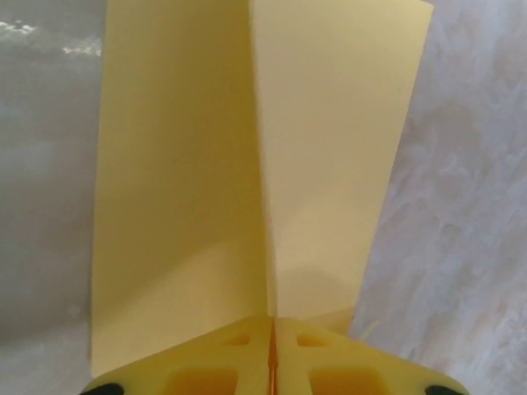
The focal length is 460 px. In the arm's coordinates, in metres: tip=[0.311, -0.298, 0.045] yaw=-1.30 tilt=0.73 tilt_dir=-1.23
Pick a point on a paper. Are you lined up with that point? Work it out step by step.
Paper: pixel (217, 232)
Where the gripper would land if lowered vertically: (198, 275)
Offset right in the picture ≈ 0.006 m
Offset up in the picture ≈ 0.011 m
Picture right, in the arm's axes = (cos(yaw), sin(yaw)) = (cos(-1.30), sin(-1.30)) = (0.267, -0.964)
Picture up, in the arm's axes = (-sin(yaw), cos(yaw)) = (0.964, 0.267)
Move = offset right * picture right + offset up * picture up = 0.006 * (0.267, -0.964) + 0.011 * (0.964, 0.267) = (0.012, -0.003) m
Target = tip + move = (0.311, -0.298) + (0.012, -0.003) = (0.323, -0.301) m
Length of the move = sqrt(0.012^2 + (-0.003)^2) = 0.012 m
Lined up (within 0.02 m)? 0.012 < 0.02, so yes
